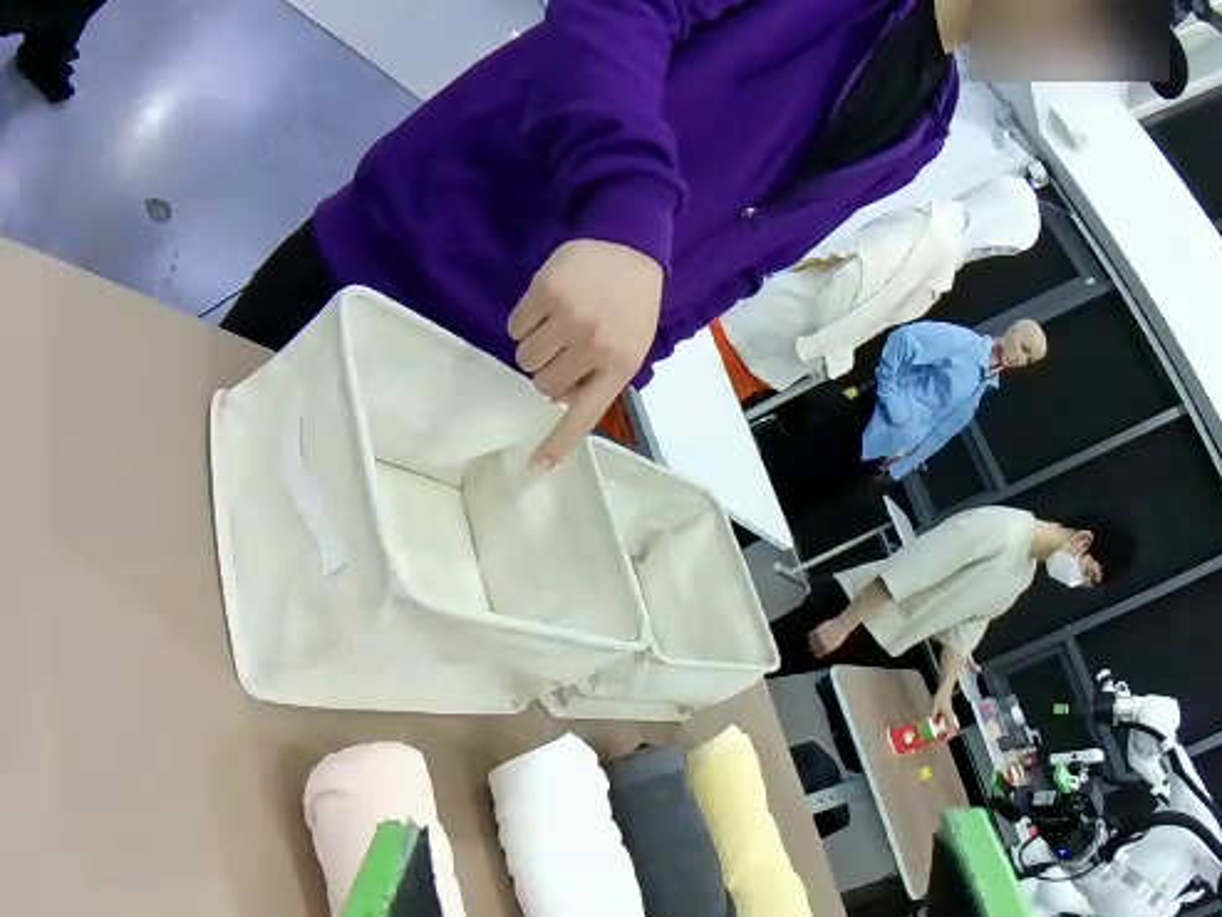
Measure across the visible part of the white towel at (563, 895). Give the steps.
Physical span ≈ 8.4 cm
Edges: (521, 909), (634, 872)
Span in pixels = √((634 - 521)² + (909 - 872)²) = 119 px
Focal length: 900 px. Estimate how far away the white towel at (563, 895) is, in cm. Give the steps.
Distance = focal length × physical span / span in pixels = 900 × 8.4 / 119 = 63.5 cm
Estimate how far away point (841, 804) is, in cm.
209.9
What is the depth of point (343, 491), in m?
0.465
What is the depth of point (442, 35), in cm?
265.8
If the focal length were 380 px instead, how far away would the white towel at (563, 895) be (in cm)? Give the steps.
Distance = focal length × physical span / span in pixels = 380 × 8.4 / 119 = 26.8 cm
